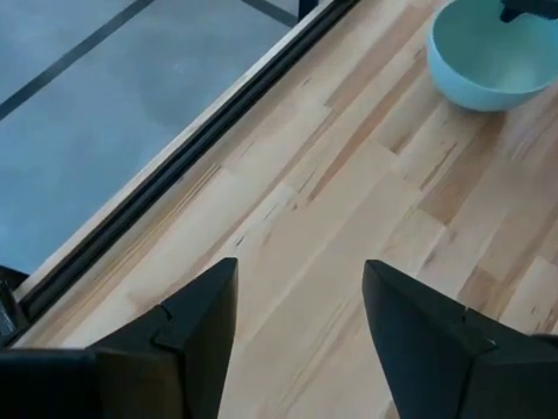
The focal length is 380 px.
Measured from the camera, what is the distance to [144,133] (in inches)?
59.20

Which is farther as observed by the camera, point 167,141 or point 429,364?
point 167,141

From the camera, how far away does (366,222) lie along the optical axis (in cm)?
42.1

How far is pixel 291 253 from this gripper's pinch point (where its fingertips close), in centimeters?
30.1

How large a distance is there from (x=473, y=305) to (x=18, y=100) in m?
1.883

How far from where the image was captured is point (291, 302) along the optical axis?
389 mm

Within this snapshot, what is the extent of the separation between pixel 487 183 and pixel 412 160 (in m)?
0.088

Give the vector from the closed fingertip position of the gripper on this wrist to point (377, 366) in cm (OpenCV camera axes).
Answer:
(8.6, 13.1, 25.2)

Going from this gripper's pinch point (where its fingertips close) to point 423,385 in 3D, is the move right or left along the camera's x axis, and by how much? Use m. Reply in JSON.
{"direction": "right", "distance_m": 0.019}

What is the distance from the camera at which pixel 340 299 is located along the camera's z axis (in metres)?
0.388

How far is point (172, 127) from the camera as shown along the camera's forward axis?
4.964 ft

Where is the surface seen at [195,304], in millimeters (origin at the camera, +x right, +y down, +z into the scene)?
(-17, 19, 76)

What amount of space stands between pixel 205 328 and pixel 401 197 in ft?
1.288

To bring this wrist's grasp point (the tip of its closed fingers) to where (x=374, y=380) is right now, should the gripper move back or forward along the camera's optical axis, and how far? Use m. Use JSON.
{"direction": "forward", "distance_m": 0.247}

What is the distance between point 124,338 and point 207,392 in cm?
2.5

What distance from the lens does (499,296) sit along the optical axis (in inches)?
15.15

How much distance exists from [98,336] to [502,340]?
403mm

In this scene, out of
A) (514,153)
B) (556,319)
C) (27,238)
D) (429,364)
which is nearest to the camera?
(429,364)

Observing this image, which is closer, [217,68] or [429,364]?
[429,364]

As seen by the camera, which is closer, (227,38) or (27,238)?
(27,238)

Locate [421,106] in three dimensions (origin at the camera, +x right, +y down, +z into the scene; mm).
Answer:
(181, -131, 482)

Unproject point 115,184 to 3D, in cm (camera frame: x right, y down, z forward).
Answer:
(-61.9, -9.5, 141.5)

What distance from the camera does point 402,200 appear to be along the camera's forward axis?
16.95 inches

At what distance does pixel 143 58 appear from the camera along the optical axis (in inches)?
65.67

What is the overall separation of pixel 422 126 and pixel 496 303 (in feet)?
0.727

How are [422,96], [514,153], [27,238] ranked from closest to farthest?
[514,153]
[422,96]
[27,238]

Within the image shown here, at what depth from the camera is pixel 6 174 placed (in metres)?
1.449
